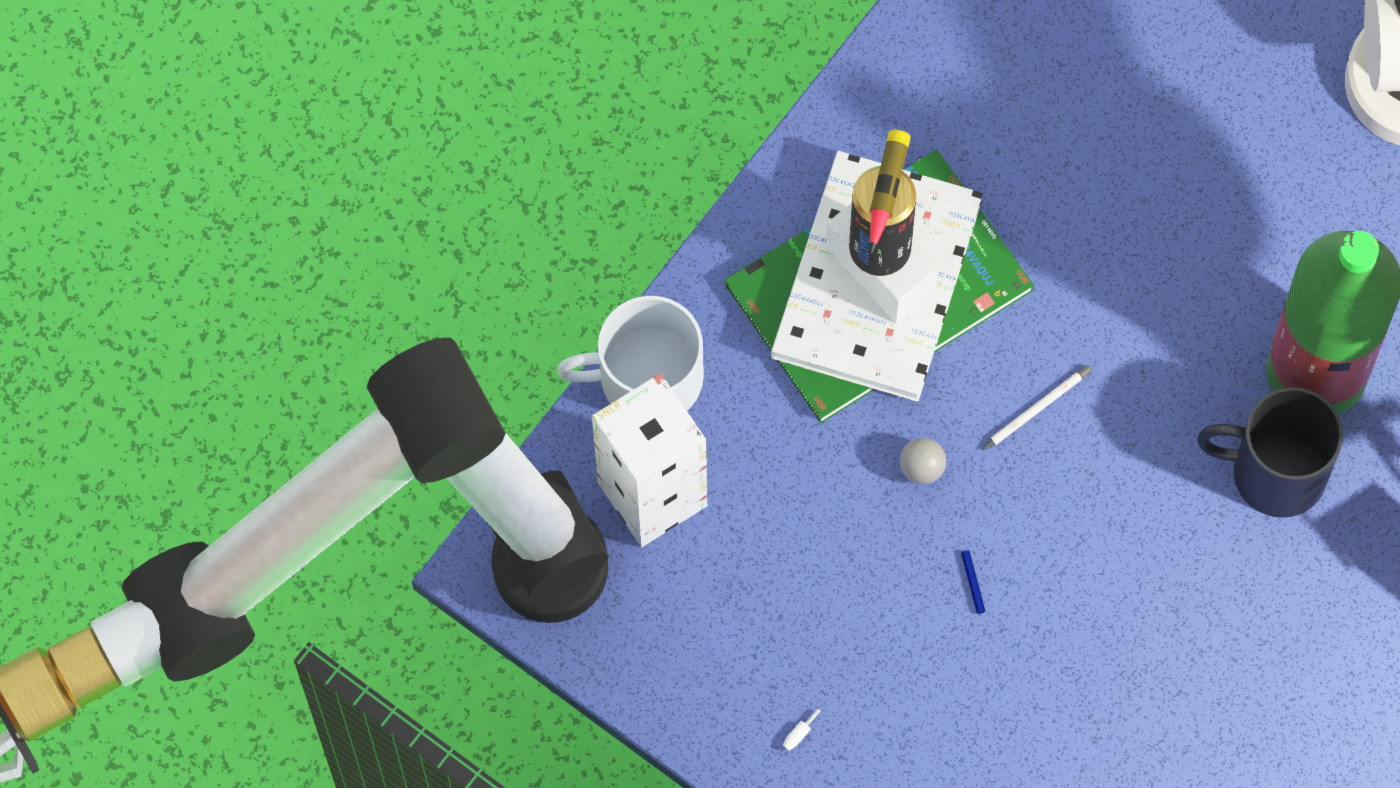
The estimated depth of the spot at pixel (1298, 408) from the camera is 14 feet.
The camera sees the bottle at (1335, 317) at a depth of 13 feet.
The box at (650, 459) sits 13 feet from the camera.
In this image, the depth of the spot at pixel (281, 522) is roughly 12 feet.
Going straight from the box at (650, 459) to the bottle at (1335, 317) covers 2 feet.
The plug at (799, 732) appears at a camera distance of 14 feet.
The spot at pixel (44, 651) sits 13 feet from the camera.
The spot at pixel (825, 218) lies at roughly 14 feet from the camera.
